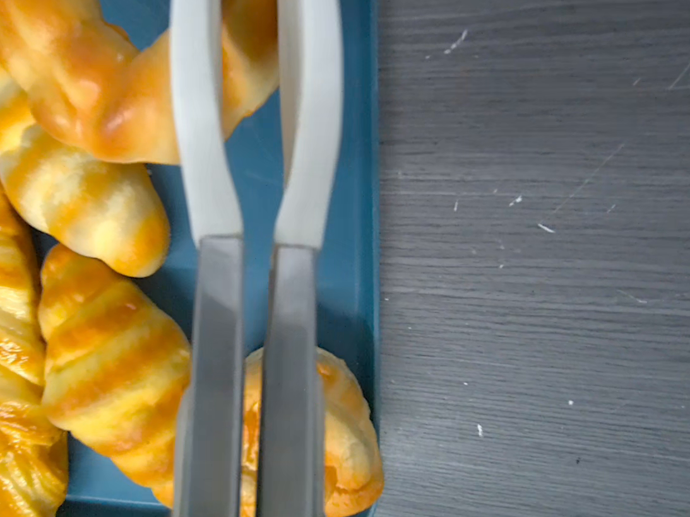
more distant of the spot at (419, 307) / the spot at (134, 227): spot at (419, 307)
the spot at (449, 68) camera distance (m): 0.212
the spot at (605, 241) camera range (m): 0.224
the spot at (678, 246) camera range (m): 0.225
